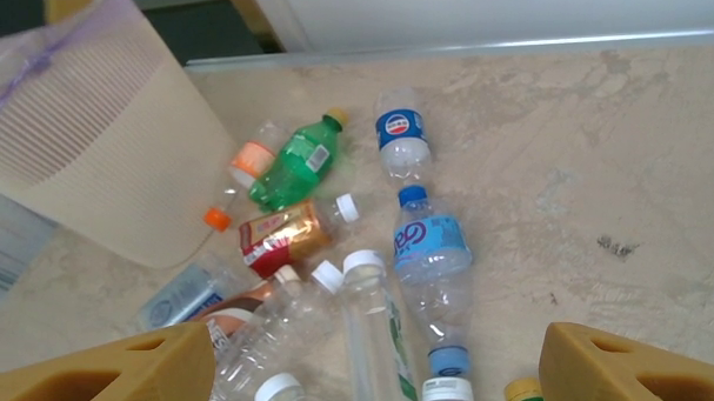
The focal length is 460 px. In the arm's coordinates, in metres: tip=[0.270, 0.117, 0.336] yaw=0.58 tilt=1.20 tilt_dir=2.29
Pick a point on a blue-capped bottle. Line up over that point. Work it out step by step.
Blue-capped bottle: pixel (404, 147)
Going straight down, the gripper lands: below the picture
Offset right in the picture ≈ -0.064 m
Offset up in the picture ≈ 0.319 m
Picture right, in the arm's axes = (cos(yaw), sin(yaw)) = (cos(0.58), sin(0.58)) = (0.836, 0.548)
Picture up, in the arm's axes = (-sin(yaw), cos(yaw)) = (-0.548, 0.836)
Move = offset right · picture right + offset up · picture up = -0.064 · (0.836, 0.548) + 0.319 · (-0.548, 0.836) = (-0.228, 0.232) m
Target = tip + move = (0.270, 0.117) + (-0.228, 0.232) = (0.042, 0.349) m
Distance to move = √((-0.228)² + 0.232²) = 0.325 m
Lined up before moving (within 0.02 m)? 0.325 ≥ 0.02, so no
